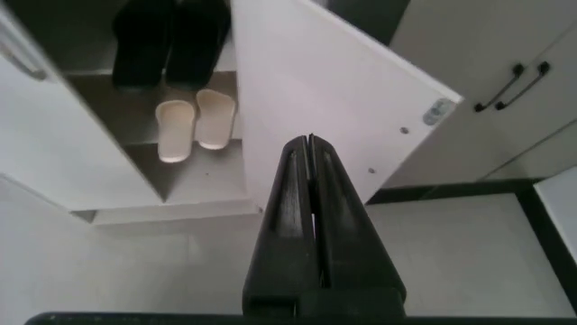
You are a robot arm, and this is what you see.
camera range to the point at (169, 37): 52.7 centimetres.
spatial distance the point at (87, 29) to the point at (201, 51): 20.9 centimetres.
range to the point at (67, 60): 50.9 centimetres.
